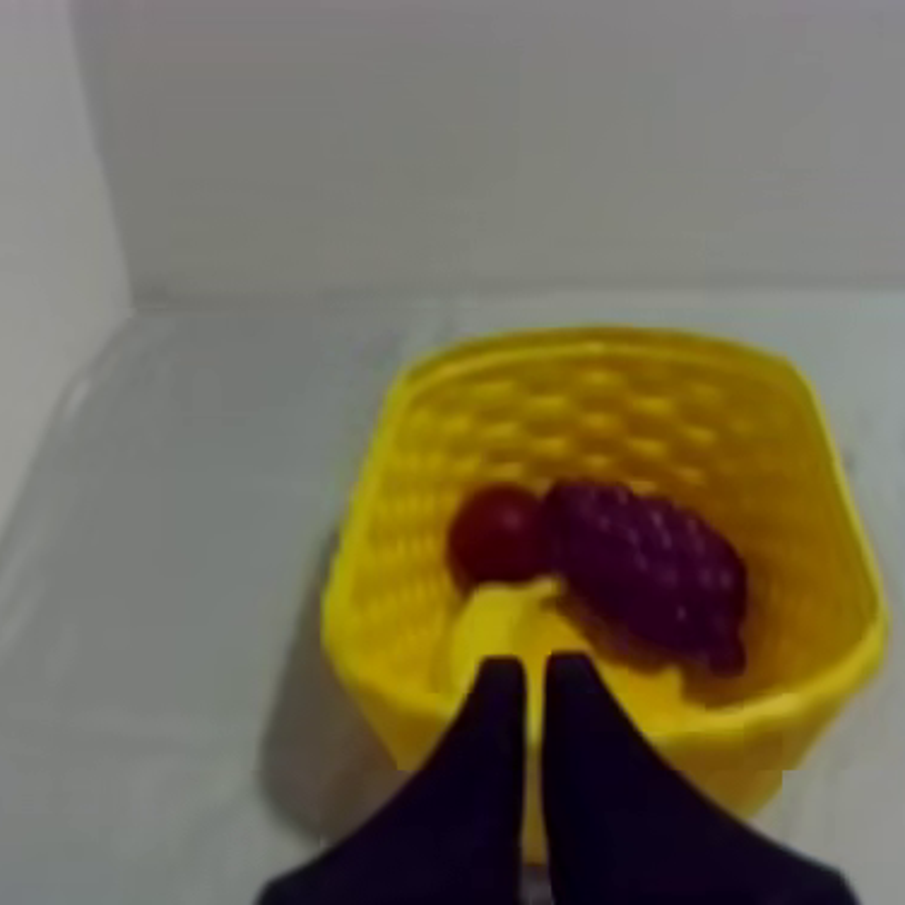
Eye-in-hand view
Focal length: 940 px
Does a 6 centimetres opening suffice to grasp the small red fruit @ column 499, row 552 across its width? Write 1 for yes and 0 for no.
1

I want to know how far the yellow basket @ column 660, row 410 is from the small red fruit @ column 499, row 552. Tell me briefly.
Somewhere around 10.1 centimetres.

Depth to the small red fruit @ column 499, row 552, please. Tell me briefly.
Roughly 41.8 centimetres from the viewpoint.

